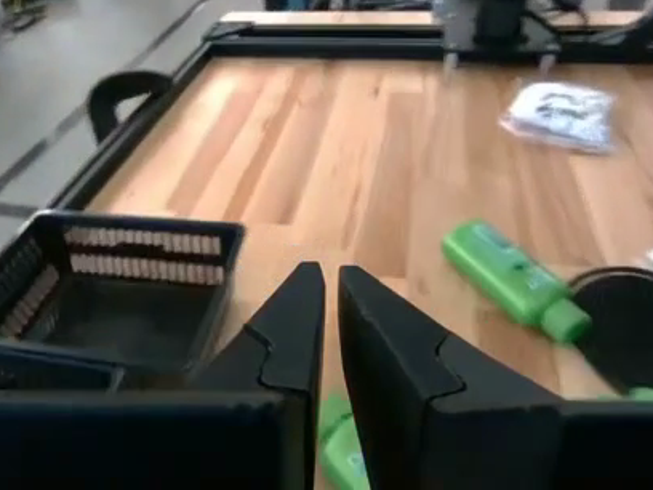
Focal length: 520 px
Q1. In a list sorted by decreasing x-coordinate, would an object exactly at the image centre come after or before the green bottle at column 524, row 289?
A1. After.

Q2. If the hand sits mid-frame, which side of it, left or right, has more room to spare because of the black basket at column 104, row 284?
A2. Right.

